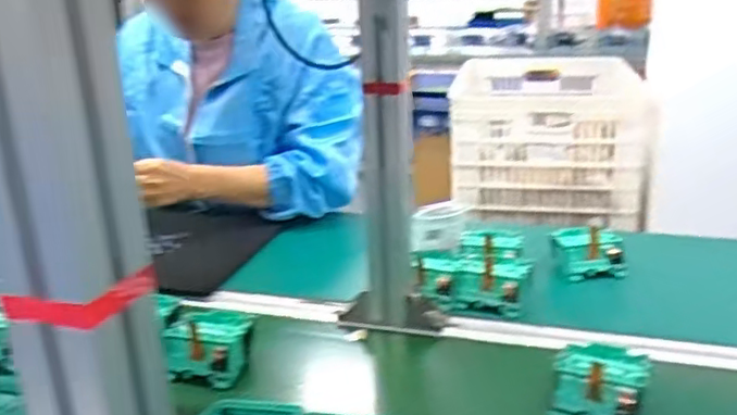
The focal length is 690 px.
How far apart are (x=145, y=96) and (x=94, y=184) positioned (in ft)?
2.89

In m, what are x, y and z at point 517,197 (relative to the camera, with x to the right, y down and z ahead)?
(0.356, -0.025, 1.635)

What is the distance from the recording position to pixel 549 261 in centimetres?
86.8

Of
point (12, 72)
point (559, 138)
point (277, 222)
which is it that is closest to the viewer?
point (12, 72)

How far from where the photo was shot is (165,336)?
0.66 metres

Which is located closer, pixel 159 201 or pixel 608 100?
pixel 159 201

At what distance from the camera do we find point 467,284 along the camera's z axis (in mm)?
767

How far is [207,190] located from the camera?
3.134 ft

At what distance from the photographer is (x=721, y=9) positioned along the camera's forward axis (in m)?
1.69

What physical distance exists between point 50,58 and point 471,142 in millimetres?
1494

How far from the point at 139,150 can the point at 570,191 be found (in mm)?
977

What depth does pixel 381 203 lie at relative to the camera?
693 millimetres

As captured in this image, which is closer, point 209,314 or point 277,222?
point 209,314

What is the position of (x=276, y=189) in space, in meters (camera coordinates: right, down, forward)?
(-0.135, -0.026, 1.007)

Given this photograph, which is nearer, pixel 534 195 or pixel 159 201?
pixel 159 201

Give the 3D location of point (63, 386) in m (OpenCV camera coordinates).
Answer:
(-0.117, 0.069, 0.263)

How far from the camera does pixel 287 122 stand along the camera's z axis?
1.02m

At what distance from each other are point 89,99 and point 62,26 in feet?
0.09

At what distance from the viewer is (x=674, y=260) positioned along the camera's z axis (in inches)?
35.44

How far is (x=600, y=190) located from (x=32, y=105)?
4.857ft

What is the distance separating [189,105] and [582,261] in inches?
24.33

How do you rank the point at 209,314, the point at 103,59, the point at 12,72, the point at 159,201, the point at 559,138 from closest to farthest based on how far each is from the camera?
the point at 12,72
the point at 103,59
the point at 209,314
the point at 159,201
the point at 559,138

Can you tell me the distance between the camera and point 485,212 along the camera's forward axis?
65.65 inches
